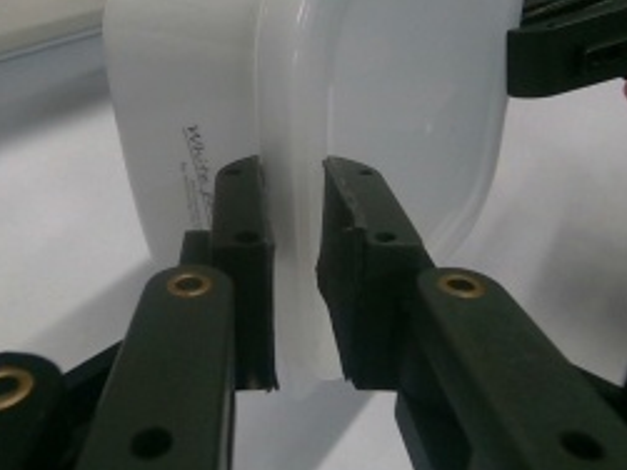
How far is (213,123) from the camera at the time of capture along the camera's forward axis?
0.128 m

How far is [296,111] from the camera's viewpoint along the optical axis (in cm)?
10.5

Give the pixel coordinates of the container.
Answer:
[353, 81]

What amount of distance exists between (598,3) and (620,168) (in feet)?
0.810

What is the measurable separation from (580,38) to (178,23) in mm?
124

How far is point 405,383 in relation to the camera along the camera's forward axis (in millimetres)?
86

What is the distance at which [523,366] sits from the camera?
2.48 inches

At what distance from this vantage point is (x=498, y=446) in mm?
55

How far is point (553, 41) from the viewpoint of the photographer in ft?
0.567

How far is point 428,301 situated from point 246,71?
67mm

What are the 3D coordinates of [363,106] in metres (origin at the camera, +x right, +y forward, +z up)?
(0.012, 0.141, 0.033)

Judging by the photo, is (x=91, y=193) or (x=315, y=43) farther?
(x=91, y=193)

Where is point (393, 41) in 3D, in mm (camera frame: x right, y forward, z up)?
(20, 140, 50)

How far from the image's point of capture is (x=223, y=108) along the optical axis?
124mm

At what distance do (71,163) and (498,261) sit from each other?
206 millimetres

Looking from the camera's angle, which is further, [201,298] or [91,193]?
[91,193]

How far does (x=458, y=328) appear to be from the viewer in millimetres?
69

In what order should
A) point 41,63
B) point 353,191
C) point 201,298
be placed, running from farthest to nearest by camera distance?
1. point 41,63
2. point 353,191
3. point 201,298
